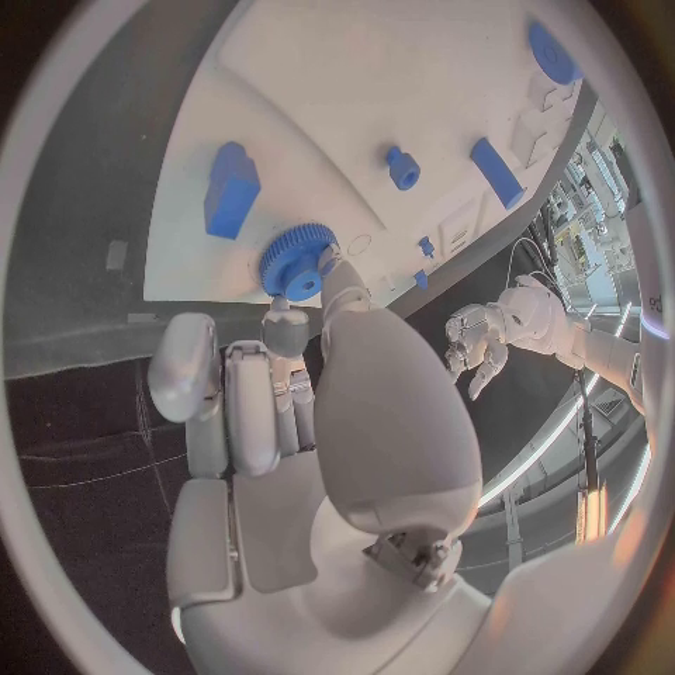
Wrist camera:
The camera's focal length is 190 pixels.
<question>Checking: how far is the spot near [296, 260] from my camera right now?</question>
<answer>The distance from the camera to the spot near [296, 260] is 11.4 centimetres.</answer>
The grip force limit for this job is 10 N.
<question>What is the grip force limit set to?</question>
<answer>10 N</answer>
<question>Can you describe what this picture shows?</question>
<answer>A fisheye view shows a pale robot hand gripping a blue toothed wheel by a white surface with other blue parts on it, while another robot hand is visible to the right.</answer>
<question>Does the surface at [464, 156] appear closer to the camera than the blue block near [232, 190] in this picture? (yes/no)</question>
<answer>No</answer>
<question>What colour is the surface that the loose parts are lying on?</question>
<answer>The surface is white or off-white.</answer>
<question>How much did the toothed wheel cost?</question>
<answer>The photo doesn't show what the toothed wheel cost, so I can't tell.</answer>
